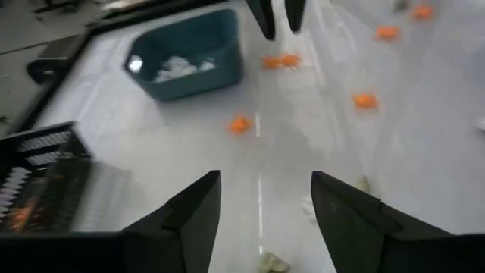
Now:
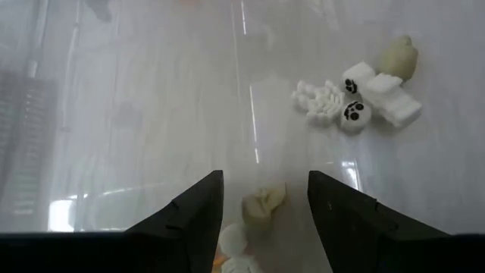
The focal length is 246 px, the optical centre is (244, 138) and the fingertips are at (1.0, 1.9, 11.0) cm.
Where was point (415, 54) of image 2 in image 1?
[368, 188]
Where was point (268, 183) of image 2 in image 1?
[274, 252]
